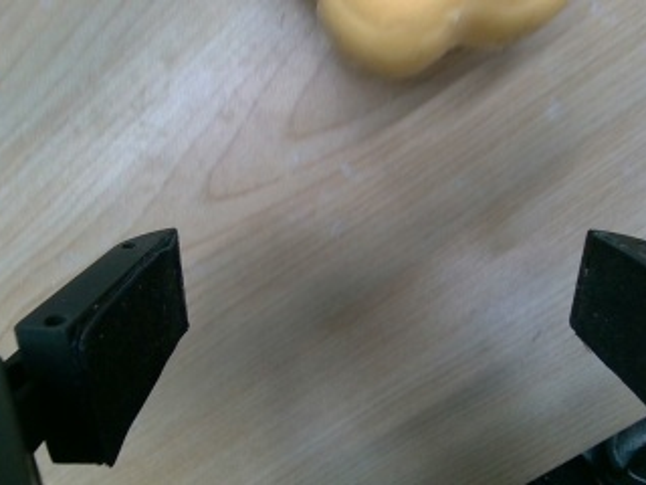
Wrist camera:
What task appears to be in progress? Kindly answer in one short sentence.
The gripper appears to be positioned near an object on the surface, possibly to pick it up.
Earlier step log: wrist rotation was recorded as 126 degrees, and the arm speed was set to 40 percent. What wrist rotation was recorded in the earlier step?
126 degrees
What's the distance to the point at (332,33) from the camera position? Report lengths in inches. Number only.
3.4
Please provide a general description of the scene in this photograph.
The photograph looks down at a pale wooden surface with visible grain. Two black gripper fingers appear at the left and right sides, and a smooth, rounded yellowish object is partly visible at the top edge.
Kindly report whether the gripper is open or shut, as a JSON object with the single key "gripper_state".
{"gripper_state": "open"}
